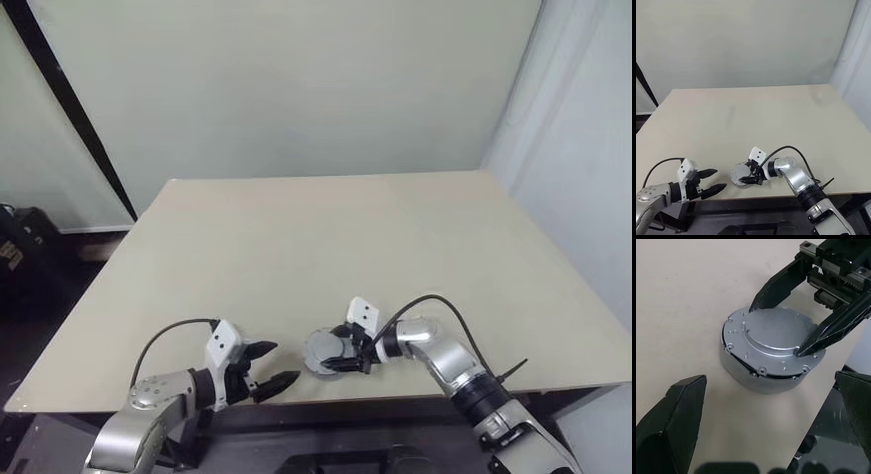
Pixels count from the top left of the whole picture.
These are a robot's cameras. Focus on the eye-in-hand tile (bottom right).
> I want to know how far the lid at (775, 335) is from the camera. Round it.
about 16 centimetres
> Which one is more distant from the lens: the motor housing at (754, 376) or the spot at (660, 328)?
the spot at (660, 328)
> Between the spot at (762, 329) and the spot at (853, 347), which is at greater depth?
the spot at (853, 347)
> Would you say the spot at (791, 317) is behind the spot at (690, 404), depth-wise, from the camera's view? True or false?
true
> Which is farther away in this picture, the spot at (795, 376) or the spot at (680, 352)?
the spot at (680, 352)
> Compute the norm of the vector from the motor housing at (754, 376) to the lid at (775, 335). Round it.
about 4 centimetres
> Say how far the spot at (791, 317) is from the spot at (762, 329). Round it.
about 3 centimetres
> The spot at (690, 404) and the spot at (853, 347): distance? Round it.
about 22 centimetres
